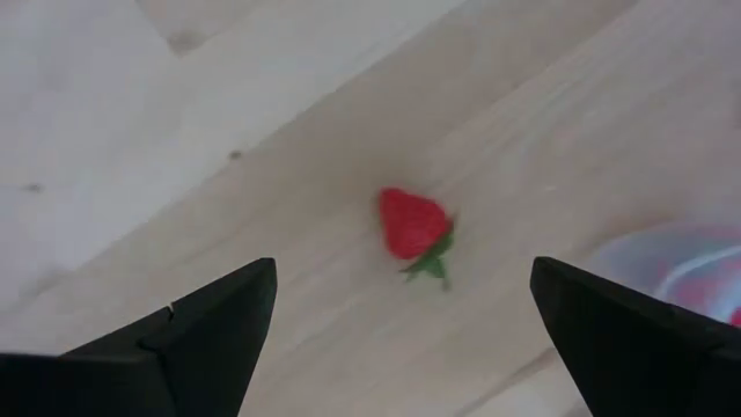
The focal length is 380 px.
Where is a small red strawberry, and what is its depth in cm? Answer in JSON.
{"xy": [418, 225], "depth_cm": 16.9}
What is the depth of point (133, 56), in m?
0.16
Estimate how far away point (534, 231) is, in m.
0.21
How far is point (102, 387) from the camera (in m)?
0.05
